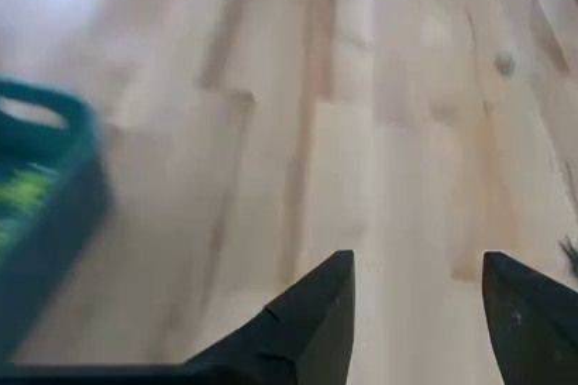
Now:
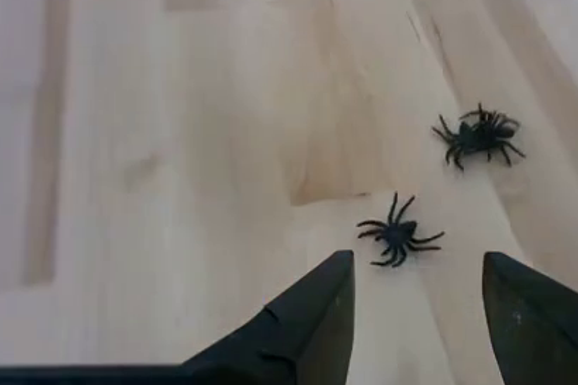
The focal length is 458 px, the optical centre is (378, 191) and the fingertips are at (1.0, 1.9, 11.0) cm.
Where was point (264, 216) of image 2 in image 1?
[431, 284]
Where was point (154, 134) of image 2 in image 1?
[364, 208]
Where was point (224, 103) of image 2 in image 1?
[412, 196]
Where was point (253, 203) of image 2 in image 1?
[425, 271]
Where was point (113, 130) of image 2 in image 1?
[338, 199]
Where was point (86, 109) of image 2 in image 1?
[322, 181]
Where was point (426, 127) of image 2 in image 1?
[554, 240]
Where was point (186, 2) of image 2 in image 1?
[391, 120]
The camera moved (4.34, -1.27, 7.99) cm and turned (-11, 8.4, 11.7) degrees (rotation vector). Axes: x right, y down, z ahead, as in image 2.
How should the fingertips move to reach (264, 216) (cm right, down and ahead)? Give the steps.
Same point in image 1: (431, 284)
Lens distortion: small
Without the rotation = (431, 284) rotated by (11, -8.4, -11.7) degrees = (372, 189)
Disparity in x = 372 - 264 = 108 px
Pixels from centre = 372 - 378 = -6 px
Depth = (focal length * move right - pixels from centre * move ahead) / disparity = (458 * 4.34 - (-6) * 7.99) / 108 = (1987.72 - (-47.94)) / 108 = 2035.66 / 108 = 18.8 cm
Right of the camera = (x - centre x) * depth / focal length = (264 - 378) * 18.8 / 458 = -4.7 cm
Down from the camera = (y - centre y) * depth / focal length = (216 - 191) * 18.8 / 458 = 1.0 cm
Offset = (right, down, depth) - fingertips = (-4.7, 1.0, 18.8) - (1.0, 1.9, 11.0) = (-5.7, -0.9, 7.8) cm
Between the fingers? no
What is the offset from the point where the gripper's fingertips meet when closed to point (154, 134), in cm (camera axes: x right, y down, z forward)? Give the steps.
Same point in image 1: (364, 208)
Lens distortion: small
Without the rotation = (364, 208) rotated by (11, -8.4, -11.7) degrees = (290, 129)
Disparity in x = 290 - 154 = 136 px
Pixels from centre = 290 - 378 = -88 px
Depth = (focal length * move right - pixels from centre * move ahead) / disparity = (458 * 4.34 - (-88) * 7.99) / 136 = (1987.72 - (-703.12)) / 136 = 2690.84 / 136 = 19.8 cm
Right of the camera = (x - centre x) * depth / focal length = (154 - 378) * 19.8 / 458 = -9.7 cm
Down from the camera = (y - centre y) * depth / focal length = (134 - 191) * 19.8 / 458 = -2.5 cm
Offset = (right, down, depth) - fingertips = (-9.7, -2.5, 19.8) - (1.0, 1.9, 11.0) = (-10.7, -4.4, 8.8) cm
Between the fingers? no
